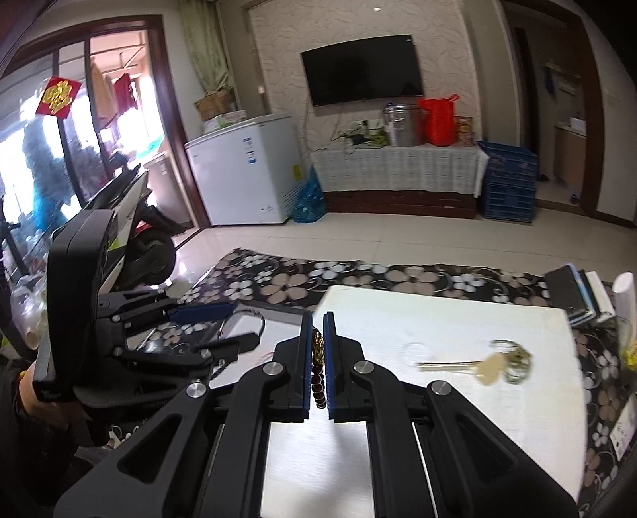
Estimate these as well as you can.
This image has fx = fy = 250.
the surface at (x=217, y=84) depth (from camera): 169 centimetres
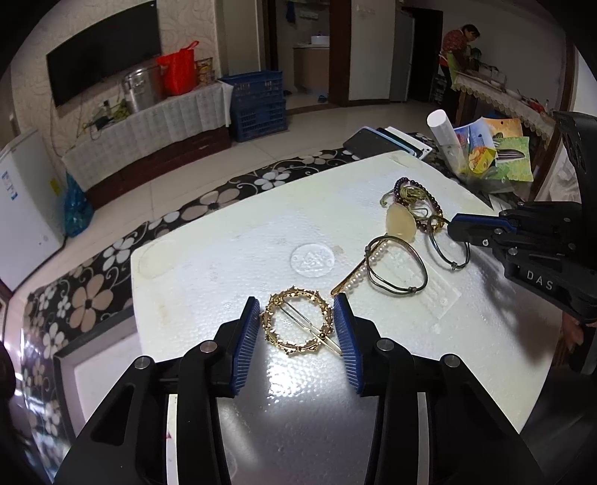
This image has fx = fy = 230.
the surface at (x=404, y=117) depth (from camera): 216 centimetres
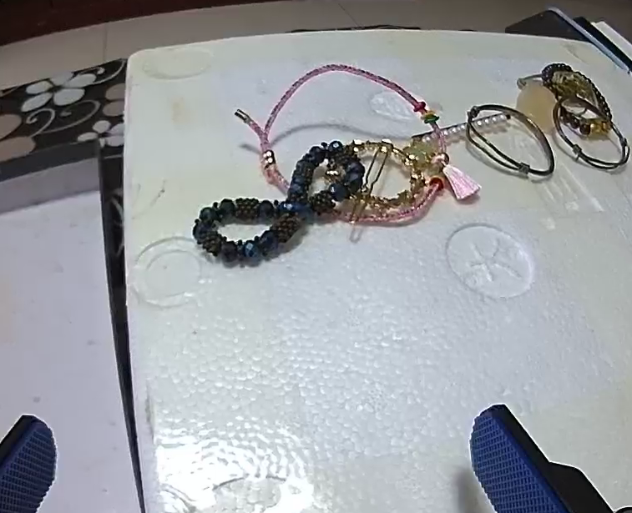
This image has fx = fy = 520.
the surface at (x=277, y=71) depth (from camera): 26 centimetres
